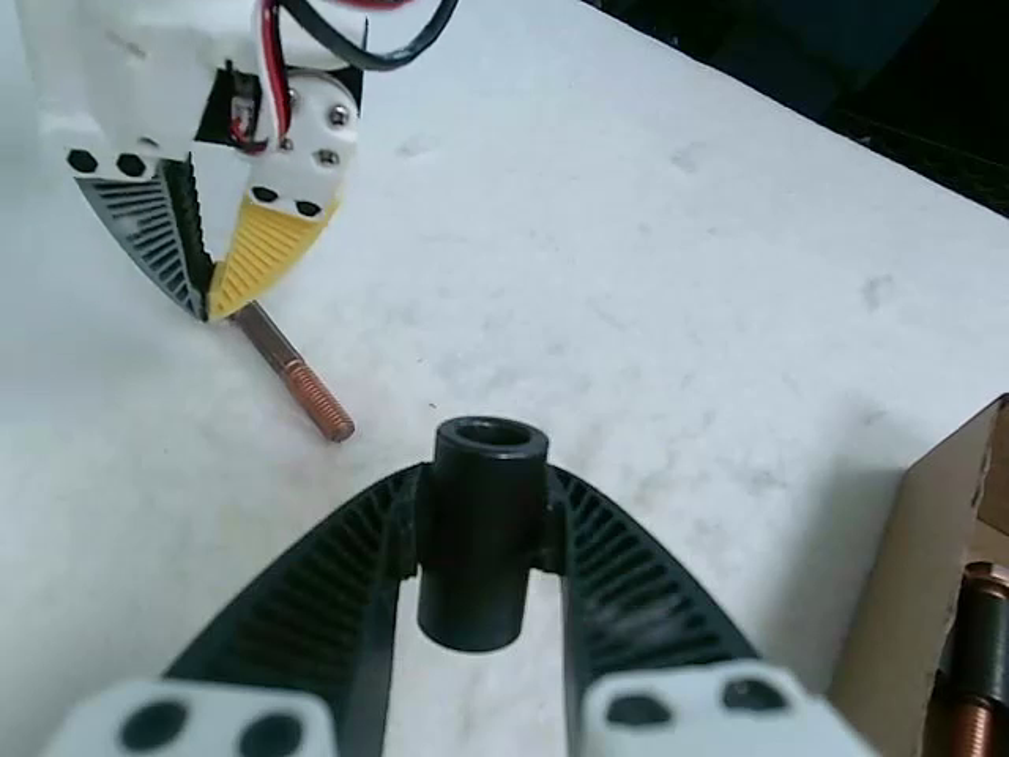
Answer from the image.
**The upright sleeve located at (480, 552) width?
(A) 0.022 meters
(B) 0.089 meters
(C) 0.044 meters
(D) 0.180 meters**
A

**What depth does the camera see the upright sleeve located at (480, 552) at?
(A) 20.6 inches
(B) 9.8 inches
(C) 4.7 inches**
C

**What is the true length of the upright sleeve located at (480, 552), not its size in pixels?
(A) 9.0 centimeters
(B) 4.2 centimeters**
B

